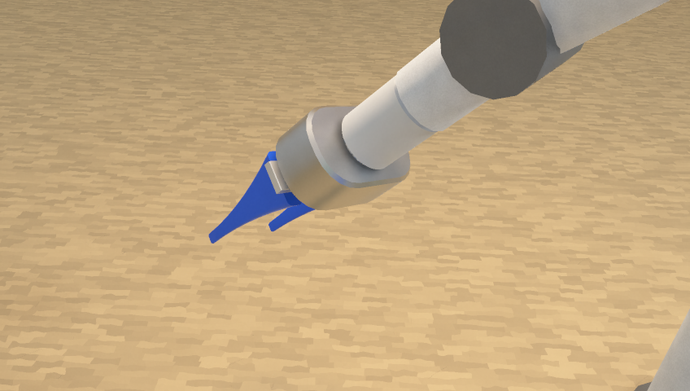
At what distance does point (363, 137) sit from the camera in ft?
1.35

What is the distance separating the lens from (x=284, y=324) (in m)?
0.74

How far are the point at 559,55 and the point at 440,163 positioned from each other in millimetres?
743

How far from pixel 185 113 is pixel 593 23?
98.0 cm

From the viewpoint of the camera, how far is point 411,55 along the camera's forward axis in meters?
1.53

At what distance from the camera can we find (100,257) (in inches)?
32.81

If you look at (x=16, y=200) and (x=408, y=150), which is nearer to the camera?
(x=408, y=150)

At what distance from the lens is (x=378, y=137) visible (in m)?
0.41

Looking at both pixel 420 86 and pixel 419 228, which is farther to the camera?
pixel 419 228

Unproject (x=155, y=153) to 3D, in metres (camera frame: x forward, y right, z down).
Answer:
(1.072, -0.299, -0.066)

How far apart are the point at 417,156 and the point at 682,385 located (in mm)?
785

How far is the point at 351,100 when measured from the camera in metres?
1.29

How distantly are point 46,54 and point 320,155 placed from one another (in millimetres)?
1232

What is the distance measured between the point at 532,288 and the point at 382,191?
427mm

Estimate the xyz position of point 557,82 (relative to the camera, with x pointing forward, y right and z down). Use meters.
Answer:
(1.422, 0.445, -0.235)

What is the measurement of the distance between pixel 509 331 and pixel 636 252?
0.26 meters

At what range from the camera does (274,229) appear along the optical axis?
550 millimetres

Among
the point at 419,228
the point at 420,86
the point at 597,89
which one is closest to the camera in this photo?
the point at 420,86

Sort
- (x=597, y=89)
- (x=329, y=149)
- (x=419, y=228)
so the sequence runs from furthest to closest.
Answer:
(x=597, y=89)
(x=419, y=228)
(x=329, y=149)

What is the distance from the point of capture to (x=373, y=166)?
42.6 cm

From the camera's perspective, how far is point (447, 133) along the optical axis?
1184 millimetres

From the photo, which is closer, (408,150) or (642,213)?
(408,150)

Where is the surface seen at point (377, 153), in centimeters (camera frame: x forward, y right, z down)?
(41.6, 2.0, -2.6)
